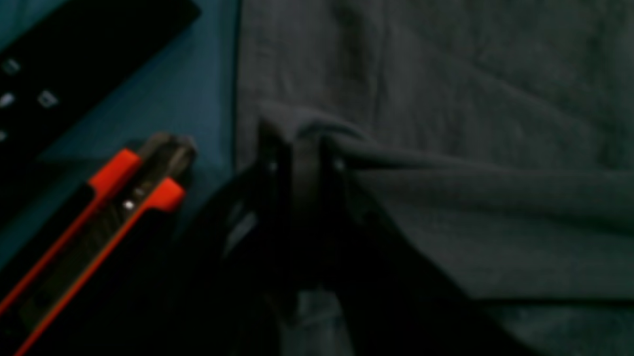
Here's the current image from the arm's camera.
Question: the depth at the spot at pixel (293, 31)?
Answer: about 15.6 centimetres

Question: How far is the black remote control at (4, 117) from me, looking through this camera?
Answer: about 12.8 centimetres

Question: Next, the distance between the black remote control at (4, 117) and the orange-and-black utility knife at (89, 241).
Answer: about 6.0 centimetres

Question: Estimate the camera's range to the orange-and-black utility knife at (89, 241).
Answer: about 11.8 centimetres

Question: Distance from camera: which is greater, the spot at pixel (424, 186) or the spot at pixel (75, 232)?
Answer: the spot at pixel (424, 186)

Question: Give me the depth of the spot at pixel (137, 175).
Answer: about 12.5 centimetres

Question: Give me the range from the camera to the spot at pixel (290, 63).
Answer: about 15.2 centimetres

